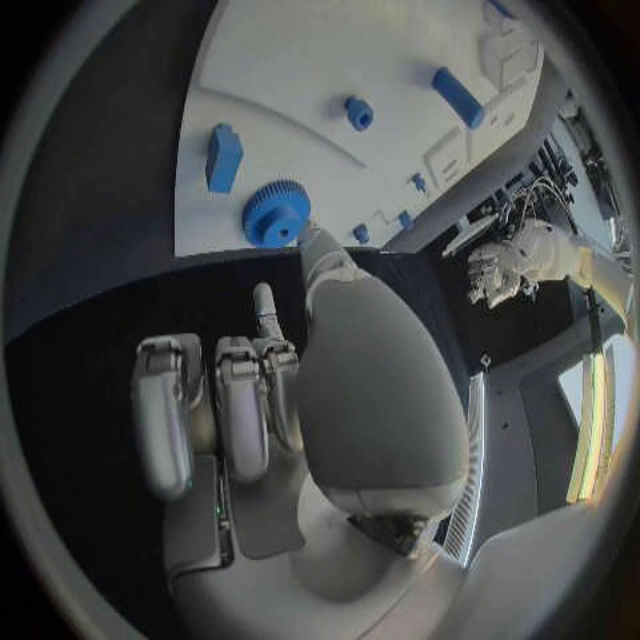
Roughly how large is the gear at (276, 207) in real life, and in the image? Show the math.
Physical size ≈ 4.6 cm
Opposite edges: (276, 182), (276, 247)
Apparent size = 247 - 182 = 65 px
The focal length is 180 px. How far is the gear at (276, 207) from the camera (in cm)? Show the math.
Depth = focal length × physical size / apparent size = 180 × 4.6 / 65 = 12.7 cm
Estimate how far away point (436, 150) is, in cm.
14.1
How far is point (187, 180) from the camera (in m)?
0.080
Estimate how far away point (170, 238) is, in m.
0.109
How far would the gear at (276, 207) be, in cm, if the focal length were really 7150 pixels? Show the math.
Depth = focal length × physical size / apparent size = 7150 × 4.6 / 65 = 506.0 cm
